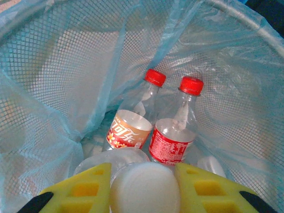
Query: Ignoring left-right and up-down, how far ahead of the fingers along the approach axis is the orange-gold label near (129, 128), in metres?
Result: 0.14
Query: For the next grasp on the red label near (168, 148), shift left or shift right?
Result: right
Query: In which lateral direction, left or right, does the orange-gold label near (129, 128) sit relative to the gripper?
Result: left
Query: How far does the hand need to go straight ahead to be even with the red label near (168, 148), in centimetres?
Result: 13
